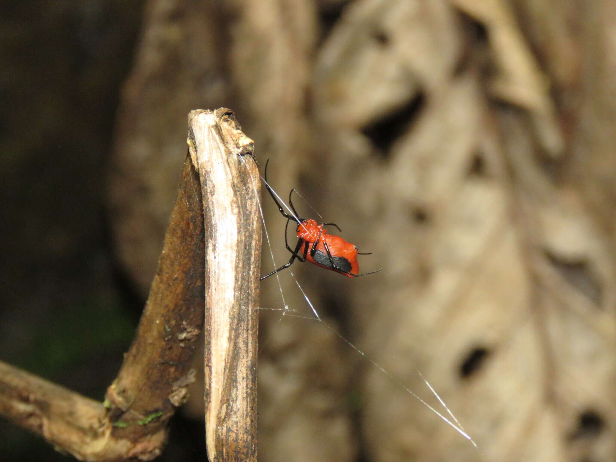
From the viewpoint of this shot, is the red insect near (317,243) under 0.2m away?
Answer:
yep
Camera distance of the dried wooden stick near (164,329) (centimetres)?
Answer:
Maybe 8.4cm.
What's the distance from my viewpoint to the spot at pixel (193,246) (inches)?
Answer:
Roughly 3.2in.
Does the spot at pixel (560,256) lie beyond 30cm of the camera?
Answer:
nope
